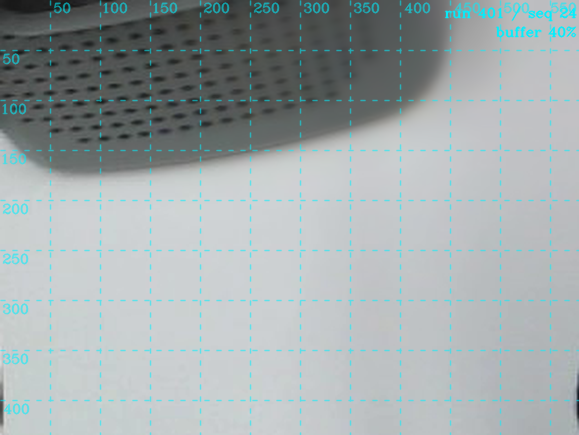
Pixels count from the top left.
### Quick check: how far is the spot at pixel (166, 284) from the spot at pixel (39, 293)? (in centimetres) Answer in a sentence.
I get 6.4 centimetres.

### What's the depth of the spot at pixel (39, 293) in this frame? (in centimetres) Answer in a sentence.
It's 43.9 centimetres away.

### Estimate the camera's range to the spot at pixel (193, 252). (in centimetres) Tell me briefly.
Looks like 43.2 centimetres.

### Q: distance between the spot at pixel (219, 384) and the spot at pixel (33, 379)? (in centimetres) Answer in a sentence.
It's about 8.8 centimetres.

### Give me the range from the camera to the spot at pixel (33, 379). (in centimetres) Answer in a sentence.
It's 41.8 centimetres away.

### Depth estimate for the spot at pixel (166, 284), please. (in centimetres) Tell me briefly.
42.6 centimetres or so.

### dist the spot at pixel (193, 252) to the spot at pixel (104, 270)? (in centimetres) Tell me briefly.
~4.4 centimetres

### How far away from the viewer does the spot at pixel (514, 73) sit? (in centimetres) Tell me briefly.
Estimated at 44.3 centimetres.

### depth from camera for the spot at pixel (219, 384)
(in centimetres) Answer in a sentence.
The depth is 39.7 centimetres.

